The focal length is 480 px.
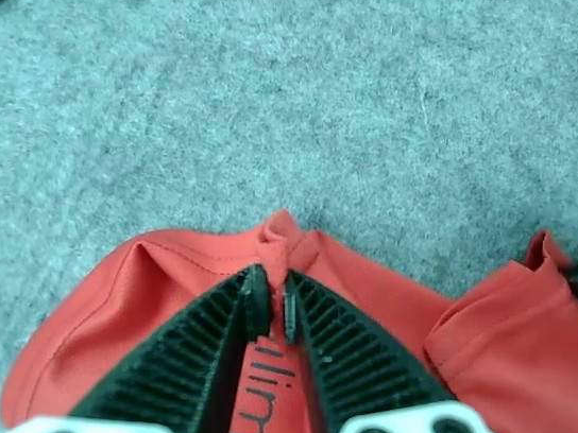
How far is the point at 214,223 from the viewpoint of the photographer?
8.32 inches

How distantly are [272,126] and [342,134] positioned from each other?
33 millimetres

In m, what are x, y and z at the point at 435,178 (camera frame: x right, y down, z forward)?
(0.067, -0.017, 0.222)

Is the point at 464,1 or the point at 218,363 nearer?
the point at 218,363

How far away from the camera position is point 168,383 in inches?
3.55

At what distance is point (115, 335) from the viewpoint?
0.170m

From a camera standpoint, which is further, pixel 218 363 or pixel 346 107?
pixel 346 107

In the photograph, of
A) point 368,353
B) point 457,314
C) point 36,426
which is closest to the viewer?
point 36,426

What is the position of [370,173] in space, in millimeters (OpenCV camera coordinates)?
(37, -20, 221)

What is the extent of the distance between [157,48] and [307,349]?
0.174 metres

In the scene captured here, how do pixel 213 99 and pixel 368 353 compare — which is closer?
pixel 368 353

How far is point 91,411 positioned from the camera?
0.082m

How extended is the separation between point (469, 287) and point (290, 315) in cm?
12.1

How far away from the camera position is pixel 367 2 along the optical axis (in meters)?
0.227

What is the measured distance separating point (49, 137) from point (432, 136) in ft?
0.569

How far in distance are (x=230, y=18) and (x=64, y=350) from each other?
0.158 meters

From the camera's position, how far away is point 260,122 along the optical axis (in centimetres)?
22.0

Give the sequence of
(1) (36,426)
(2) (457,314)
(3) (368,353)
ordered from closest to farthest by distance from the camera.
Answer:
(1) (36,426) → (3) (368,353) → (2) (457,314)

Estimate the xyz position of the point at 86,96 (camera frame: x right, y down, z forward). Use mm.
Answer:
(-91, -54, 217)

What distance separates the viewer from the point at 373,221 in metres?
0.219

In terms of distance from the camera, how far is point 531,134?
0.225 metres

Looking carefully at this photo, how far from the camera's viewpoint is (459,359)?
18.1 centimetres

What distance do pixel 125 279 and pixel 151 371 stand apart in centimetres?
8.6
